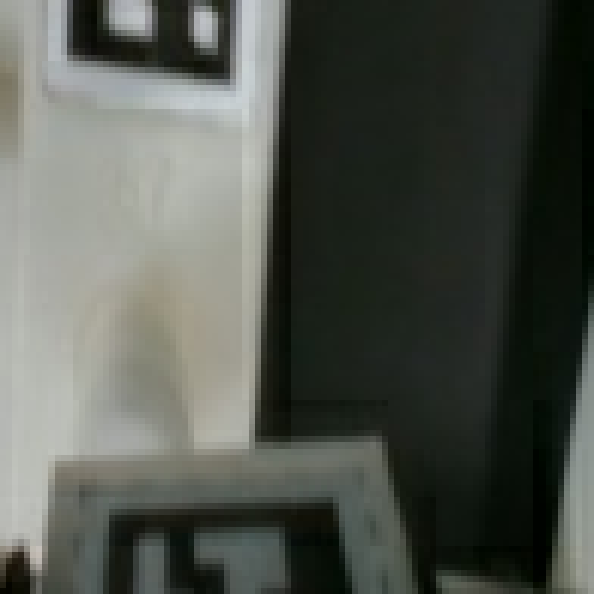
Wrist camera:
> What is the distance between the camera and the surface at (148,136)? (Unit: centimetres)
That's 11.1 cm.
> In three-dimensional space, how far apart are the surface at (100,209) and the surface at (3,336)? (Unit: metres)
Around 0.016 m, point to point.
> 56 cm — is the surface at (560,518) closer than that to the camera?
Yes
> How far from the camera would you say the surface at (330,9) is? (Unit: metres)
0.215 m.
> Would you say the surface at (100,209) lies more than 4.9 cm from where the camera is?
Yes
